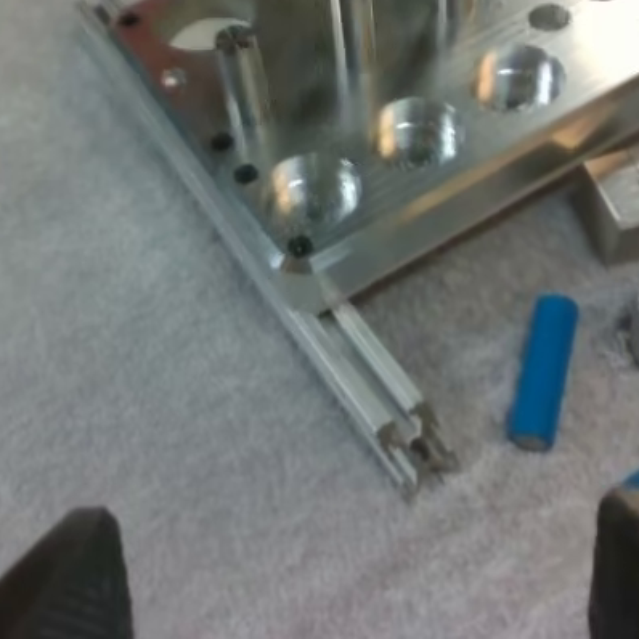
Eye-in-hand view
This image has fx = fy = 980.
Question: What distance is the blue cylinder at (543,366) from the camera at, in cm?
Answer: 39.2 cm, roughly.

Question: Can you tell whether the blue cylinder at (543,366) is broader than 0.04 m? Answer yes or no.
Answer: No.

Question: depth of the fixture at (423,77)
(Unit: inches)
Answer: It's about 17.0 in away.

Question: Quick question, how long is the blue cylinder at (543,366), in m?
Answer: Estimated 0.067 m.

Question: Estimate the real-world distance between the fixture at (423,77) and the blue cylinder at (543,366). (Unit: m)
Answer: Looks like 0.137 m.

